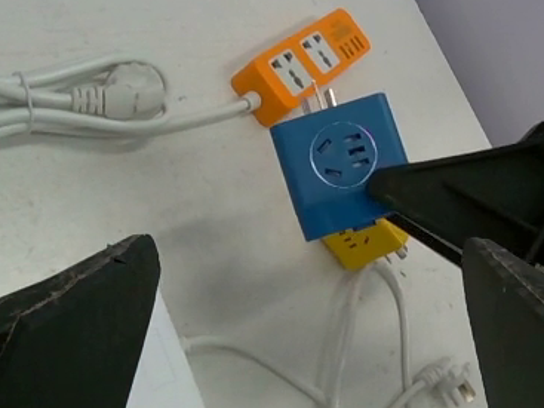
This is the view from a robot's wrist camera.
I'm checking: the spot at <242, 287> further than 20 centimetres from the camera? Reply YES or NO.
YES
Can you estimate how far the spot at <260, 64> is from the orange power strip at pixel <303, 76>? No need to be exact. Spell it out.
four centimetres
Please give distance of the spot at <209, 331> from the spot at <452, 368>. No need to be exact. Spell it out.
twenty-one centimetres
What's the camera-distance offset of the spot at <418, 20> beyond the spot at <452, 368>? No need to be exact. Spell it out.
twenty-four centimetres
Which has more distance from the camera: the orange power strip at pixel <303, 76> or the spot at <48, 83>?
the orange power strip at pixel <303, 76>
